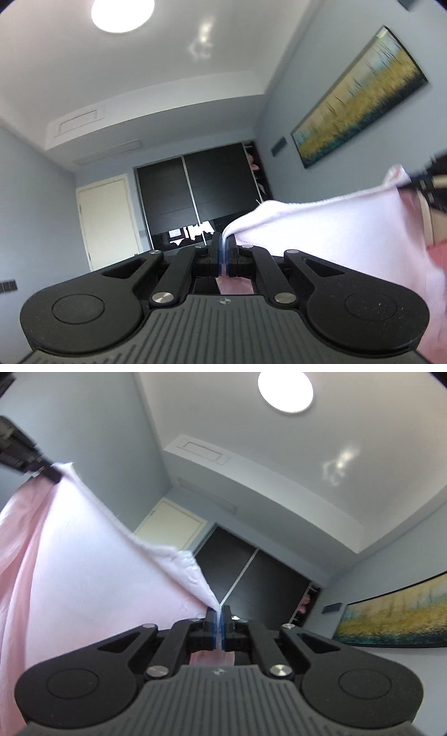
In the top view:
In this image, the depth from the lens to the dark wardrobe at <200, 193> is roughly 2.8 m.
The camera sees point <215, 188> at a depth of 2.8 m.
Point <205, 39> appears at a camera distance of 1.6 m.
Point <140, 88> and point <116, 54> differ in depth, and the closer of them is point <116, 54>.
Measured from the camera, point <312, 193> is 1.9 m away.
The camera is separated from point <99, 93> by 1.8 m.
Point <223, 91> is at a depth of 2.1 m.
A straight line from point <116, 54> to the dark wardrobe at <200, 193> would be 2.0 m long.
